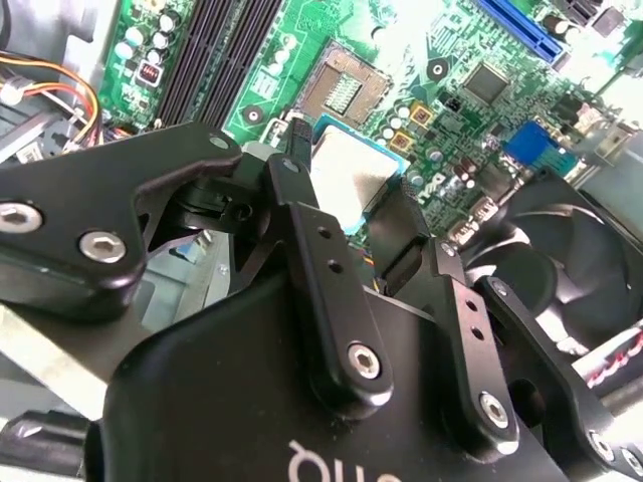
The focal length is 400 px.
- Estimate the camera's range to the black fan located at column 573, row 262. (in centimeters) Tell me briefly.
- It's about 17.4 cm away.
- Estimate the true distance between point column 338, row 378 and the black fan located at column 573, row 262. (in centimeters) Tell me briefly.
- Just about 15.6 cm.
- More than 10 cm between the camera and point column 594, row 149?
- yes
- please estimate depth for point column 328, row 446
(in centimeters) Tell me briefly.
- That's 5.9 cm.
- Depth comparison between point column 351, row 278 and point column 338, row 378: which is farther? Tell me briefly.
- Point column 351, row 278, I'd say.
